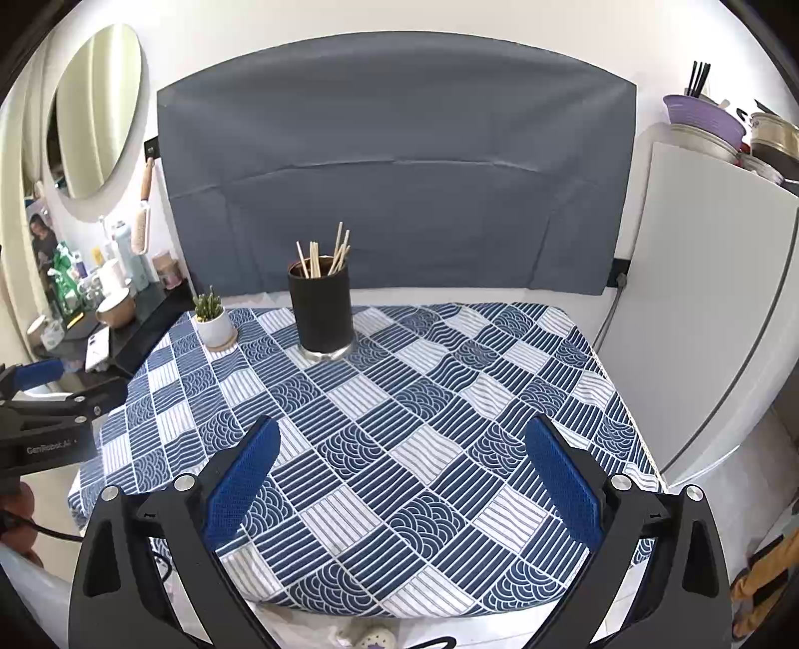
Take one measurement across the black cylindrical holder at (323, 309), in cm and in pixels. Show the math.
True size ≈ 9.9 cm
Opposite edges: (293, 308), (350, 303)
Apparent size = √((350 − 293)² + (308 − 303)²) = 57 px
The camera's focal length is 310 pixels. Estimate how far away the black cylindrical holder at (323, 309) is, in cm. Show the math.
Distance from the camera = focal length × true size ÷ apparent size = 310 × 9.9 ÷ 57 = 53.8 cm
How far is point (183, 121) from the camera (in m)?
0.460
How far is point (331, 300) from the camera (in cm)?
49.4
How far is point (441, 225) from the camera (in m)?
0.644
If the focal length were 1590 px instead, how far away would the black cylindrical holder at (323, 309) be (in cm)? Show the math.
Distance from the camera = focal length × true size ÷ apparent size = 1590 × 9.9 ÷ 57 = 276.2 cm
